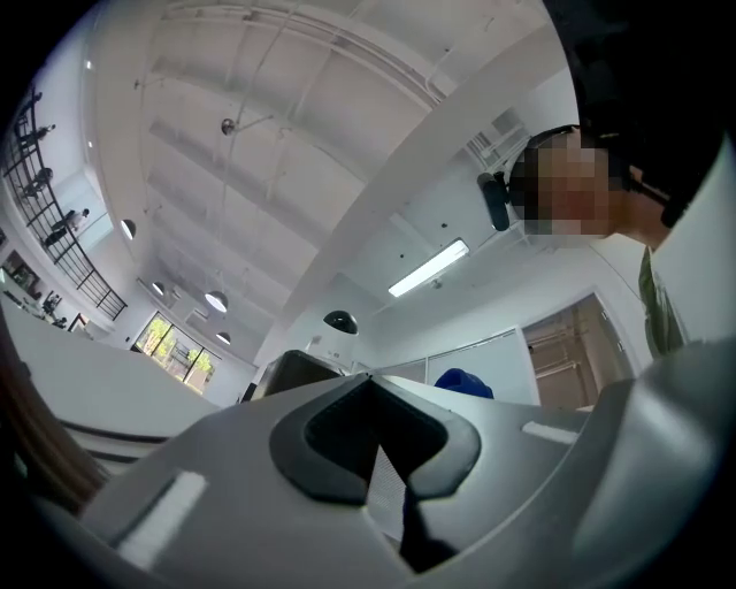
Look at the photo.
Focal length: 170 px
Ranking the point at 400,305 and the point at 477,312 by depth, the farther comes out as the point at 400,305.
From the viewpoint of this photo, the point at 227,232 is 297 cm away.
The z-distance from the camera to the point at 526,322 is 166 cm.
